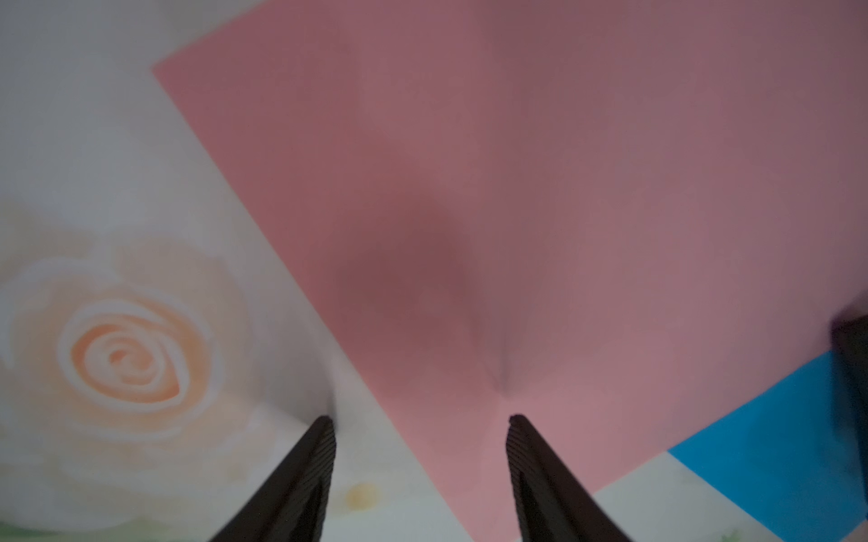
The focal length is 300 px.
* **nearest fingertip candidate the pink sheet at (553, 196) vs the blue paper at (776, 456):** pink sheet
